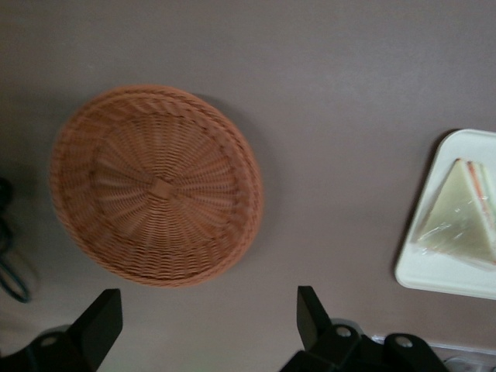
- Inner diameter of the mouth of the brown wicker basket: 27.3 centimeters
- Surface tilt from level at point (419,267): 2°
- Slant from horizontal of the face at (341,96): 0°
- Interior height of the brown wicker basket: 4.5 centimeters
